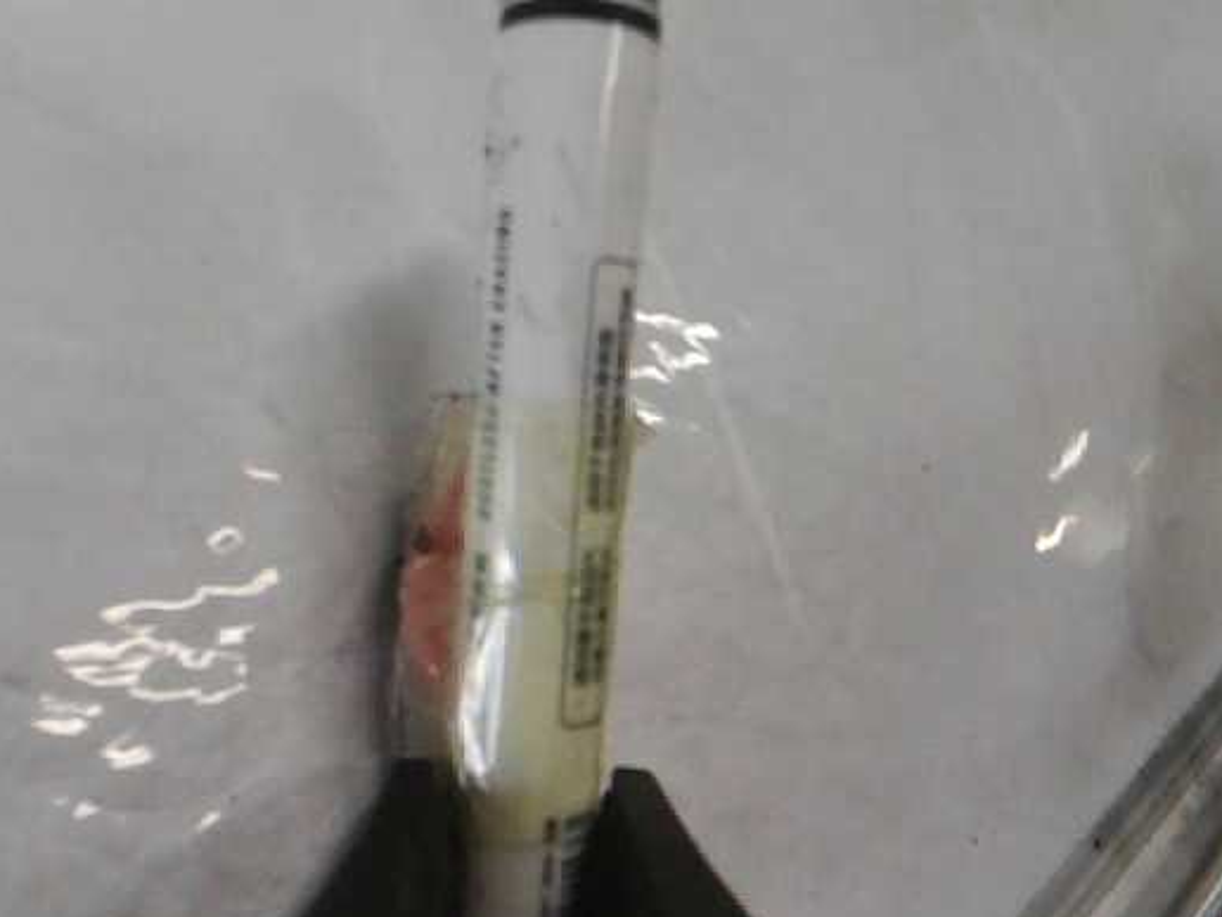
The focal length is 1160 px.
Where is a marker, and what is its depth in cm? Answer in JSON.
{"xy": [579, 60], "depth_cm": 10.2}
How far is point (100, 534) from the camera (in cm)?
11.6
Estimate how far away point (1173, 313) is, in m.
0.238
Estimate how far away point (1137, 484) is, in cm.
22.2
